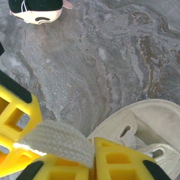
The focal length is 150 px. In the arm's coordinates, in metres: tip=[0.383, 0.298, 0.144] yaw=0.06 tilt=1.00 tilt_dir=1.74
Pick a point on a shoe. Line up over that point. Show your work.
Shoe: pixel (166, 123)
Where the gripper would land: (93, 145)
Error right in the image ≈ 0.069 m
Error up in the image ≈ 0.032 m
Image right, in the arm's axes = (cos(yaw), sin(yaw)) = (cos(0.06), sin(0.06)) = (0.998, 0.060)
Image up, in the arm's axes = (-sin(yaw), cos(yaw)) = (-0.060, 0.998)
Move = error right × image right + error up × image up = 0.069 × (0.998, 0.060) + 0.032 × (-0.060, 0.998) = (0.067, 0.036) m
Goal = tip + move = (0.383, 0.298) + (0.067, 0.036) = (0.450, 0.334) m
Length of the move = √(0.067² + 0.036²) = 0.076 m
Lined up to begin with (within 0.02 m)? 0.076 ≥ 0.02, so no
